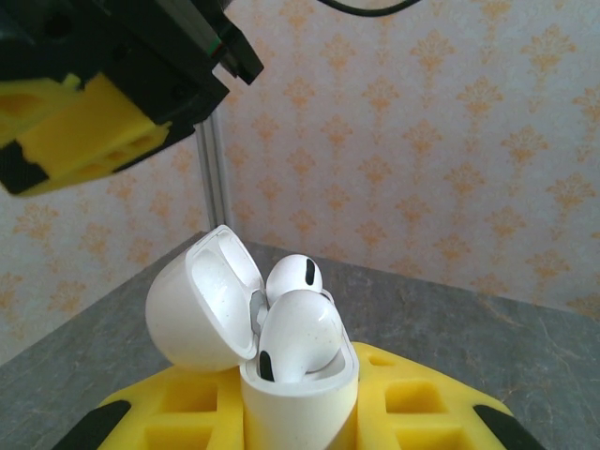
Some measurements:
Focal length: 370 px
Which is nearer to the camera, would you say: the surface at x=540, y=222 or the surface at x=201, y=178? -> the surface at x=540, y=222
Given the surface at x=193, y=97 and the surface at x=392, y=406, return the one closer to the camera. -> the surface at x=392, y=406
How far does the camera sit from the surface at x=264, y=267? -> 65.8 cm
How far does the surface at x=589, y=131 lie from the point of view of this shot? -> 47.9 cm
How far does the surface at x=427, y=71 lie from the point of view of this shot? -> 53.4 cm
